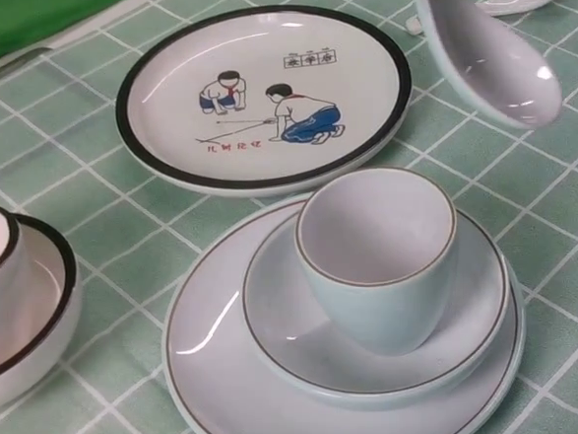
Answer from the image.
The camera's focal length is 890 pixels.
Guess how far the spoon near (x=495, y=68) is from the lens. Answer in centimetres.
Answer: ~32.3 centimetres.
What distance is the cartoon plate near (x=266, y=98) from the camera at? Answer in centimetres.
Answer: ~60.3 centimetres.
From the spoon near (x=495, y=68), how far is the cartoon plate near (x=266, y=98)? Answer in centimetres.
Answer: ~29.6 centimetres.
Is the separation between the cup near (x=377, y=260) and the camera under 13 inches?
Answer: No.
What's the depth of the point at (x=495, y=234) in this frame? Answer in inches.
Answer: ~19.7 inches.
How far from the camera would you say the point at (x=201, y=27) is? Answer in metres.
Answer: ~0.640 metres.
